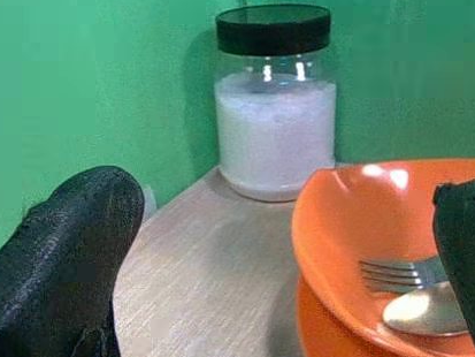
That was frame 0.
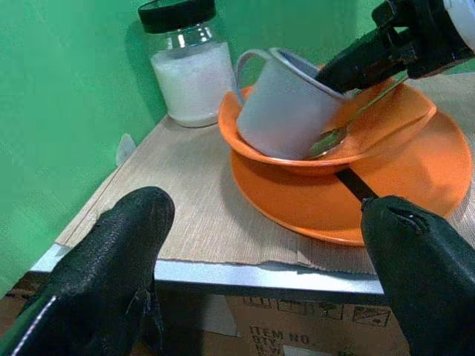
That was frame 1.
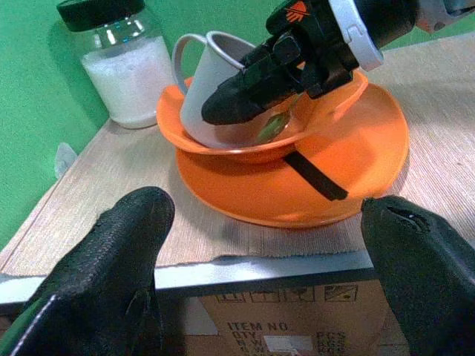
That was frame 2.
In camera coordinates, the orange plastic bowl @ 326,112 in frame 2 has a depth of 0.254 metres.
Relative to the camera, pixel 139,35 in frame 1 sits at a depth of 0.400 metres.
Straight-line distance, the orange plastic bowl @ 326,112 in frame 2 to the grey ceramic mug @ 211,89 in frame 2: 0.099 metres.
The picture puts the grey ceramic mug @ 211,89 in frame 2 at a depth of 0.228 metres.
